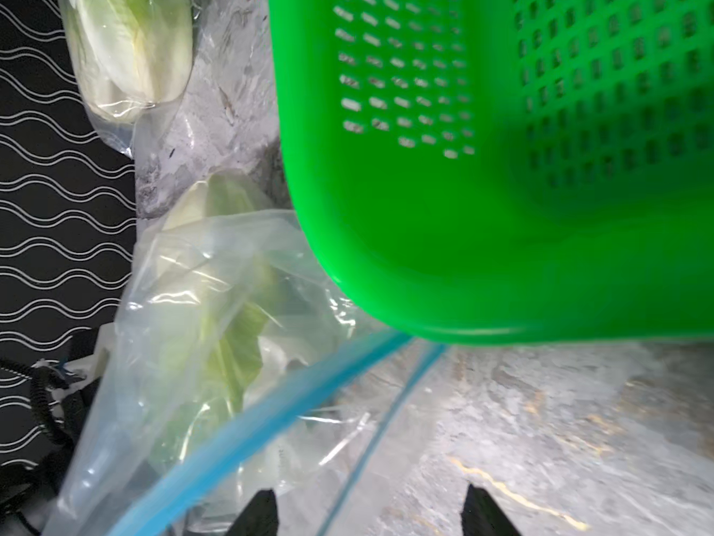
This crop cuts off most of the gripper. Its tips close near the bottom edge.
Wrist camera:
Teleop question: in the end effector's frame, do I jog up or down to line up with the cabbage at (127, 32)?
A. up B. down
A. up
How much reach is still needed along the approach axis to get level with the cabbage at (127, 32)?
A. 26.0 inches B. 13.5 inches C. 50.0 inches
B. 13.5 inches
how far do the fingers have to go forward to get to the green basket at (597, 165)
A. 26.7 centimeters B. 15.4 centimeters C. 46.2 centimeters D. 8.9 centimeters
D. 8.9 centimeters
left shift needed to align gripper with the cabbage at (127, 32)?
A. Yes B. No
A. Yes
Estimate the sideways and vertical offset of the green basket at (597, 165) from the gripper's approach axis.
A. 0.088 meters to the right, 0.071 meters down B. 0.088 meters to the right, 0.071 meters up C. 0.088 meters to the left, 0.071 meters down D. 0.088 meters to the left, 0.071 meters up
B. 0.088 meters to the right, 0.071 meters up
